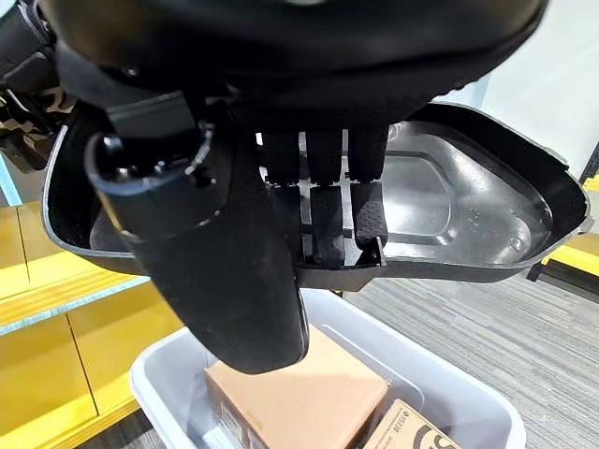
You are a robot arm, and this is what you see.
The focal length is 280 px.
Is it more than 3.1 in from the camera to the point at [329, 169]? yes
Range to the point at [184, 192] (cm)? 5.4 cm
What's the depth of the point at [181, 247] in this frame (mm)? 61 mm
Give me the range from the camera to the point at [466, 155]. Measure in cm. 19.6 cm
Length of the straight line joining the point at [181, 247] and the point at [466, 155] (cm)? 20.3 cm
